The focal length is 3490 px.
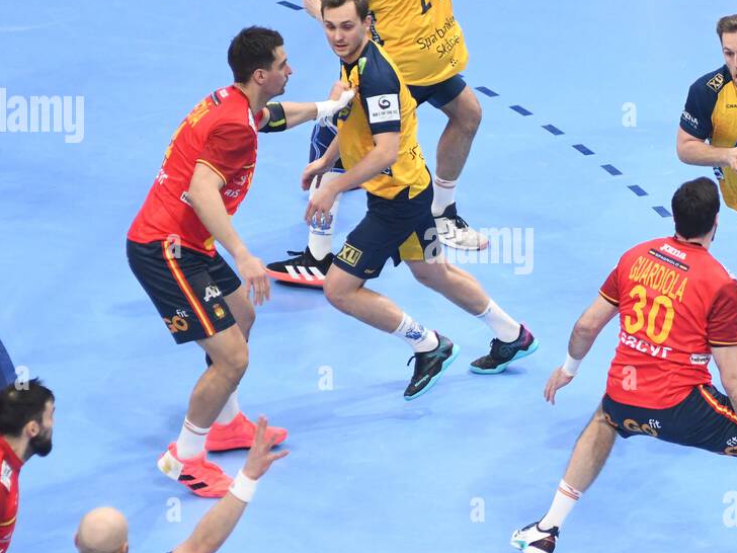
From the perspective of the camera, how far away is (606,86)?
2754cm

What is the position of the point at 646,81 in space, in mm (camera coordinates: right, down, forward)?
(2207, -1549, 27703)

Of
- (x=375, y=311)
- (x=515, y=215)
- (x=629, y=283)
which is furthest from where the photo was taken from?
(x=515, y=215)

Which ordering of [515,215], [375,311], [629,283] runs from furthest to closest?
[515,215], [375,311], [629,283]

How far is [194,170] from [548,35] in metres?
11.8

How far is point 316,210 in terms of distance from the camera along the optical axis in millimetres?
18473

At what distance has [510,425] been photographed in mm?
19855

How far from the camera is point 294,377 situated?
68.1 ft

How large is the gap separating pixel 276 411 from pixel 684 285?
4407 mm

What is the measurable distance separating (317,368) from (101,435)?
199cm

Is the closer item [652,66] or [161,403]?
[161,403]

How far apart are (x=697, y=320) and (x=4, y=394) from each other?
11.7 ft

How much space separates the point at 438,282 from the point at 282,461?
1.62 m

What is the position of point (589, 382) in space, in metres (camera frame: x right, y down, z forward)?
(1.32, 0.63, 20.83)

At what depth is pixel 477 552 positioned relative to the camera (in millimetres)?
17594

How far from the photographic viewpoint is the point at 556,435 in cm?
1974

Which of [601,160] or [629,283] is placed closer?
[629,283]

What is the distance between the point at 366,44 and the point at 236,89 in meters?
1.28

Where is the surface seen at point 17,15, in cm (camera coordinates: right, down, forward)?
(-289, -215, 2888)

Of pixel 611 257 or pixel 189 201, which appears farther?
pixel 611 257

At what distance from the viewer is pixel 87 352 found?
20.8 metres

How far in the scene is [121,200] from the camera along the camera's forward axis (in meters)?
24.1

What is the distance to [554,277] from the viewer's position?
74.9 ft
